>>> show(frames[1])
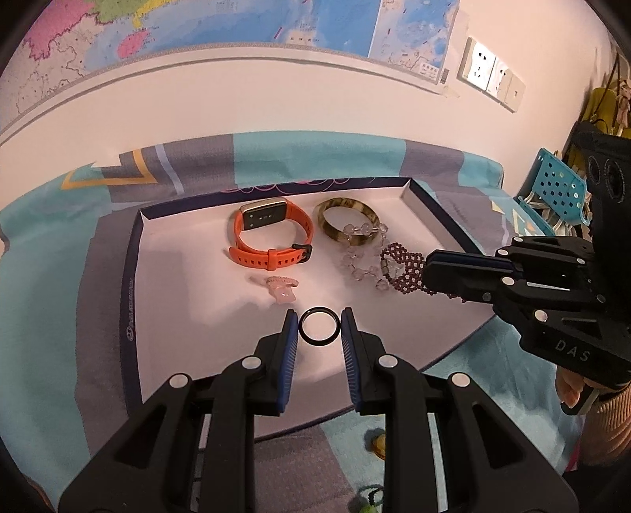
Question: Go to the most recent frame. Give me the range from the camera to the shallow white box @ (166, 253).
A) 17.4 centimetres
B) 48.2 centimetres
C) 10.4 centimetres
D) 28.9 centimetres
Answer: A

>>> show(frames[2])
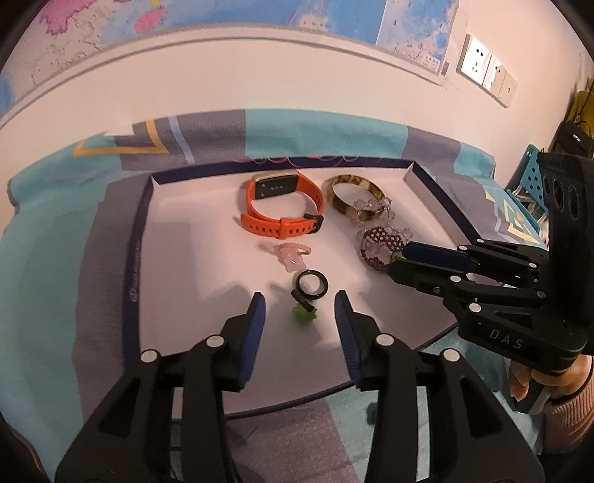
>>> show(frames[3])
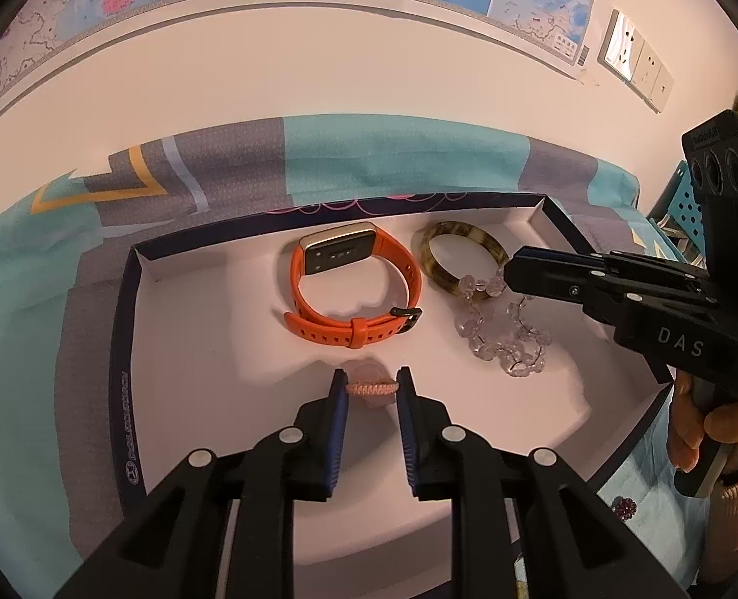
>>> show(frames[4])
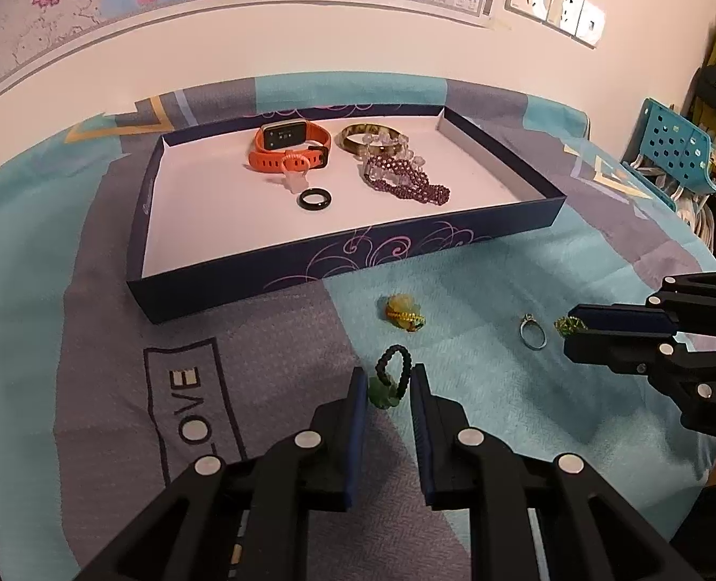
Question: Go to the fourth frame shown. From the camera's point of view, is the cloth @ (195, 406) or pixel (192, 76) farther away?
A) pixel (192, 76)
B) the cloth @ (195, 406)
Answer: A

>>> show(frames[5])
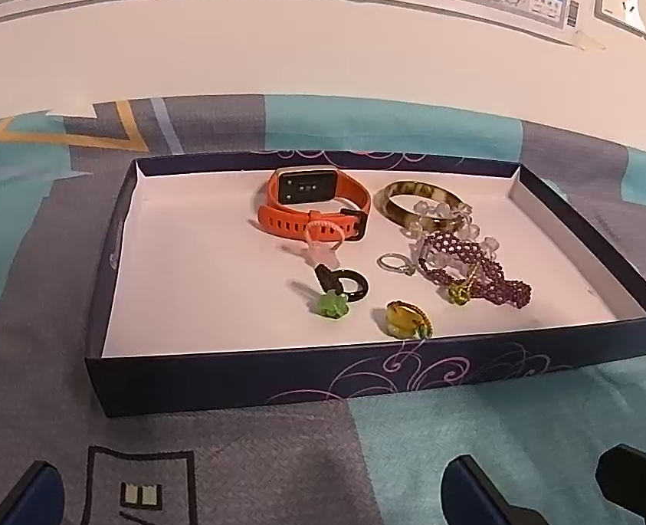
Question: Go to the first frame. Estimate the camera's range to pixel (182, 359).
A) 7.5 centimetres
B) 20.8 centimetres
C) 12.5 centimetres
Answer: C

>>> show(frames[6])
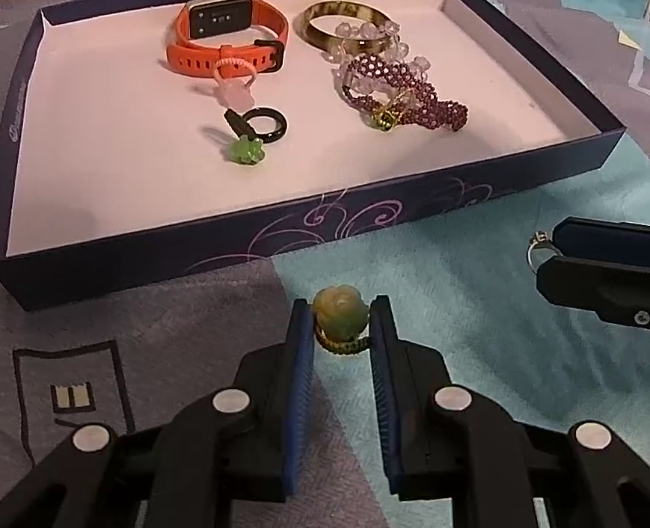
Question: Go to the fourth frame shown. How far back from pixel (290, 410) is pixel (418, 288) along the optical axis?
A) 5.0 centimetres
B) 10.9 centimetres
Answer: A

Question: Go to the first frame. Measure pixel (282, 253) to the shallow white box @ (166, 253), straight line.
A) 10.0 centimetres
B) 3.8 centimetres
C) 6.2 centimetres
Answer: A

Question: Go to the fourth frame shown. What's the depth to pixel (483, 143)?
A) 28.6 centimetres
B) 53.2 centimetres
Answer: A

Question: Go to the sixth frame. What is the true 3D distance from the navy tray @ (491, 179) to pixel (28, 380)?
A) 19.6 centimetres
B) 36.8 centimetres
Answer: A

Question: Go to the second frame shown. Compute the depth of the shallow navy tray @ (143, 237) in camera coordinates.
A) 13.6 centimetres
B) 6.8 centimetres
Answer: A

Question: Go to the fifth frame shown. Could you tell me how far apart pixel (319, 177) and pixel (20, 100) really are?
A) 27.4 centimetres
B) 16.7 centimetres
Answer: A

